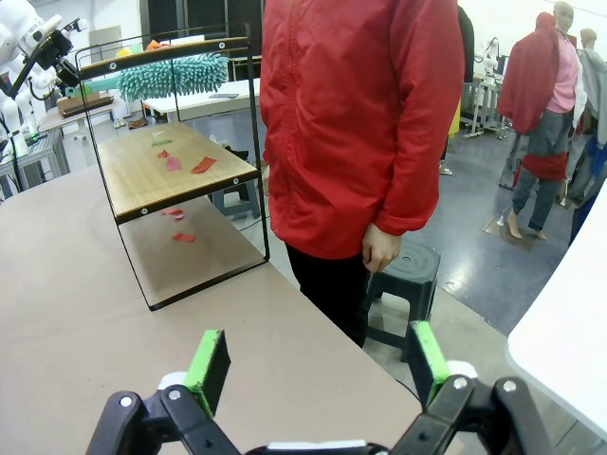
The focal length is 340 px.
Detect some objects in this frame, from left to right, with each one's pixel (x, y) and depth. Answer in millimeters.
- brown cardboard box: [66, 107], 1892 mm
- red paper scrap: [173, 163], 504 mm
- red paper scrap: [206, 163], 497 mm
- gray plastic stool: [249, 199], 2411 mm
- red jacket: [359, 100], 509 mm
- gray plastic stool: [413, 277], 1205 mm
- red jacket: [529, 82], 1596 mm
- mannequin: [543, 95], 1574 mm

